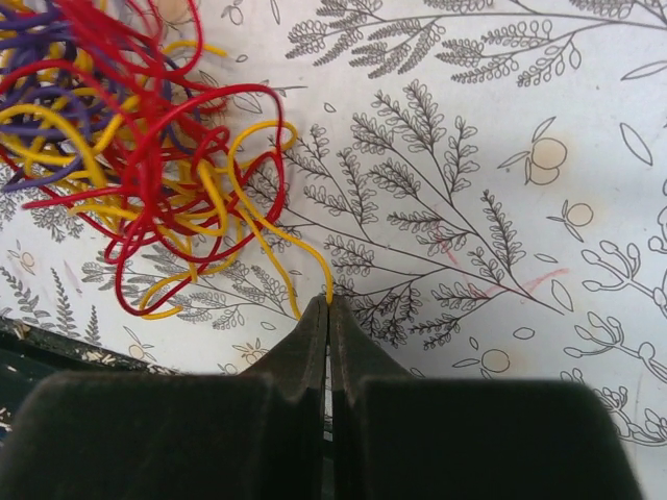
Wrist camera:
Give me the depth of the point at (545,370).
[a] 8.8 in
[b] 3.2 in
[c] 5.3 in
c
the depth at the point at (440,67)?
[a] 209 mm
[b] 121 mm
b
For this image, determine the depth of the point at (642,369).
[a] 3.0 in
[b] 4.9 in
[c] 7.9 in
b
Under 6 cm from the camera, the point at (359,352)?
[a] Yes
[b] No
b
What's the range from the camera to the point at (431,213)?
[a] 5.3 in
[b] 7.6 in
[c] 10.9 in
a
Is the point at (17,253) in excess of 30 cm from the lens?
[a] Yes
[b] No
b
